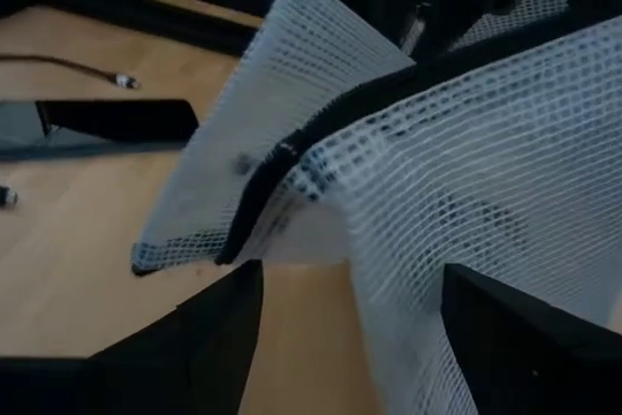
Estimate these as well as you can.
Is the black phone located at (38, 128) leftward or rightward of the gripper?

Left

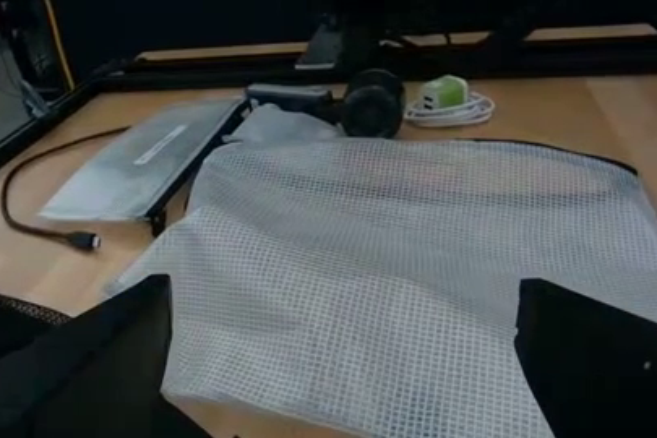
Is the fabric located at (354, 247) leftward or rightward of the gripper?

Right

